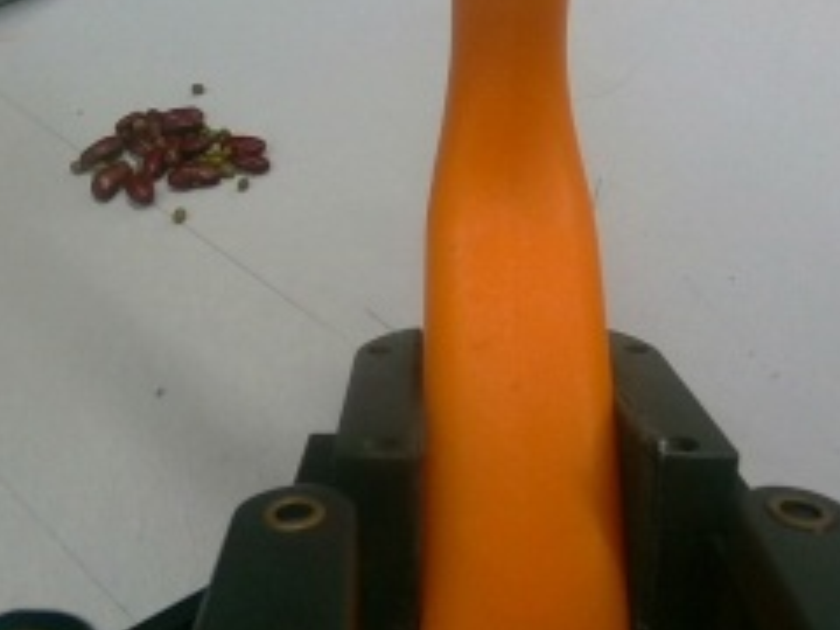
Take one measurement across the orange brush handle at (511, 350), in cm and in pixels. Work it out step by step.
True size ≈ 2.1 cm
Endpoints: (427, 353), (605, 347)
Apparent size = √((605 − 427)² + (353 − 347)²) = 178 px
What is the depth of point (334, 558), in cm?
6.5
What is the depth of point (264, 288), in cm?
23.9
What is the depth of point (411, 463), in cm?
7.7
